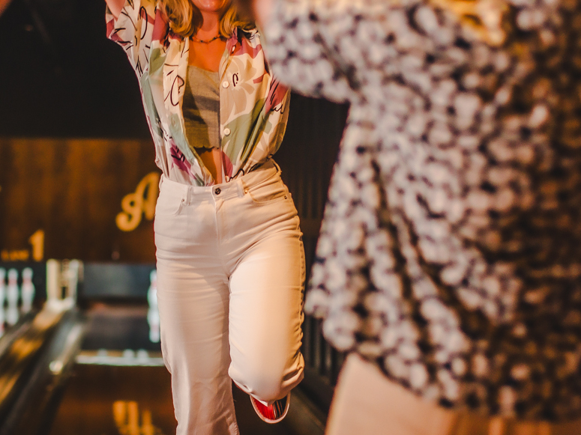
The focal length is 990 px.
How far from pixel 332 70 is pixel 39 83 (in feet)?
36.0

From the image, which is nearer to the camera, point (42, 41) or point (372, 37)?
point (372, 37)

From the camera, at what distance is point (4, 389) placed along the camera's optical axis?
261 inches

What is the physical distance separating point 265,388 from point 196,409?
0.61ft

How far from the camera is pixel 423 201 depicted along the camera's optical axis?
3.75 ft

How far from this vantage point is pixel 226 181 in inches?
98.4

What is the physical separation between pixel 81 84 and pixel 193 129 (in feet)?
31.5

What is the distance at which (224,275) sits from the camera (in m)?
2.53

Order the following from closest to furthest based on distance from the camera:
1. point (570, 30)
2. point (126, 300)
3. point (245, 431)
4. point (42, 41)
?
point (570, 30), point (245, 431), point (42, 41), point (126, 300)

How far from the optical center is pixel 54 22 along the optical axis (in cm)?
1089

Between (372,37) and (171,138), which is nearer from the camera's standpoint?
(372,37)

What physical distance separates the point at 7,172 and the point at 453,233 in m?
10.8

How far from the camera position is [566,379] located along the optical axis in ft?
3.78

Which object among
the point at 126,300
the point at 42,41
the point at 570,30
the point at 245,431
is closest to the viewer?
the point at 570,30

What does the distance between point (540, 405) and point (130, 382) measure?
22.0ft

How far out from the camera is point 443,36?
1057mm

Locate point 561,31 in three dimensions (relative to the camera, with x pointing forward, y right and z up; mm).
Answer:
(1077, 292, 201)

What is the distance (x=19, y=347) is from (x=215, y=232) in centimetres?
661

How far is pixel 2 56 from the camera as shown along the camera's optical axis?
11329 millimetres

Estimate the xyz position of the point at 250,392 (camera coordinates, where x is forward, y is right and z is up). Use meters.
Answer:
(2.57, -0.11, -0.45)

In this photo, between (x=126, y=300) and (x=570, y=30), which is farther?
(x=126, y=300)

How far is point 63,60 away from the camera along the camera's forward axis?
38.3 ft

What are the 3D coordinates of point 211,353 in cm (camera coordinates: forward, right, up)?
(252, -20, -34)
